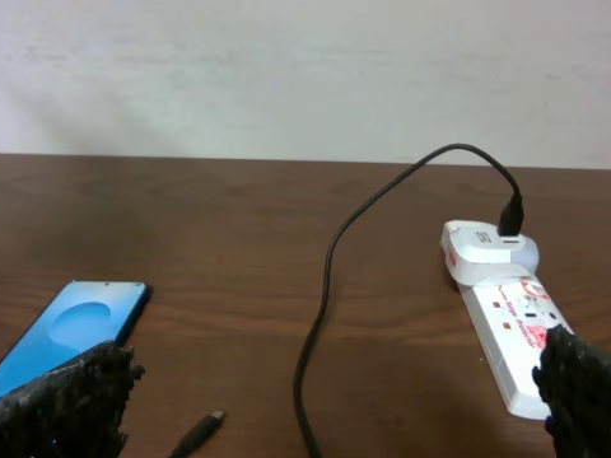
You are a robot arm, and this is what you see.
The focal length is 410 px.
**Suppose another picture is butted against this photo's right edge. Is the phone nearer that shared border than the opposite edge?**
no

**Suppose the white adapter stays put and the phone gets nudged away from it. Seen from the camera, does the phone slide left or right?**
left

